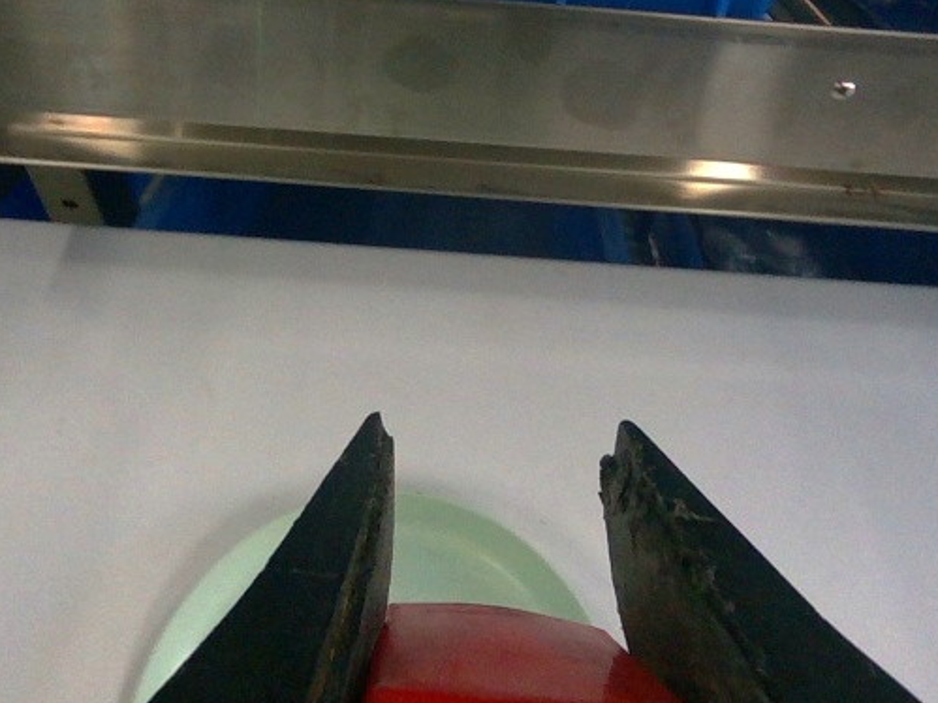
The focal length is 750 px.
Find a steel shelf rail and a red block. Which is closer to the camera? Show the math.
Steel shelf rail: at (418, 87), depth ≈ 33.0 cm
Red block: at (500, 662), depth ≈ 7.6 cm
Depths: 7.6 < 33.0
Answer: red block
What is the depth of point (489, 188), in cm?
36.8
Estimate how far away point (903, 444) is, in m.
0.391
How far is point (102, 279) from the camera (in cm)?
43.4
